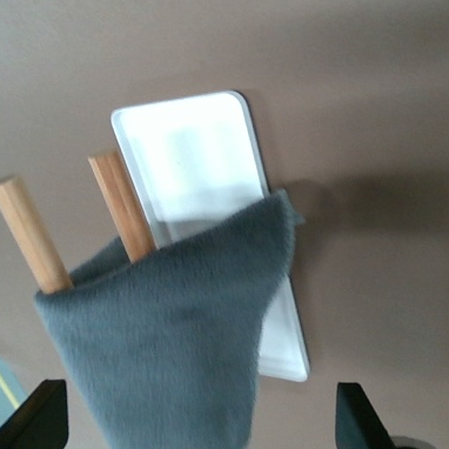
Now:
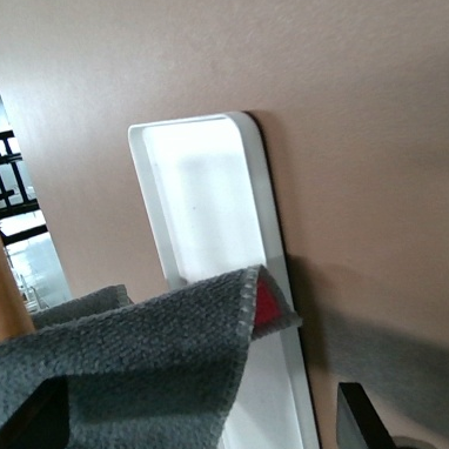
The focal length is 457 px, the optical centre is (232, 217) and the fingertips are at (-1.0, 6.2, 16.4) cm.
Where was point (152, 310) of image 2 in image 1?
[234, 223]
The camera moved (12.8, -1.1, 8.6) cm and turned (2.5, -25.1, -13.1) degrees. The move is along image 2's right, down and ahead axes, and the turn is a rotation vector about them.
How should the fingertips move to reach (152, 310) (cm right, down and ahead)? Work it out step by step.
In image 1: (234, 223)
Lens distortion: small
Without the rotation = (234, 223) rotated by (-2.5, 25.1, 13.1) degrees = (443, 270)
Shift in x = 443 - 152 = 291 px
Pixels from centre = 443 - 232 = 211 px
Depth = (focal length * move right - pixels from centre * move ahead) / shift = (457 * 12.8 - 211 * 8.6) / 291 = (5849.6 - 1814.6) / 291 = 4035 / 291 = 13.9 cm
Right of the camera = (x - centre x) * depth / focal length = (152 - 232) * 13.9 / 457 = -2.4 cm
Down from the camera = (y - centre y) * depth / focal length = (310 - 217) * 13.9 / 457 = 2.8 cm
Offset = (right, down, depth) - fingertips = (-2.4, 2.8, 13.9) - (-1.0, 6.2, 16.4) = (-1.4, -3.4, -2.5) cm
Between the fingers? no
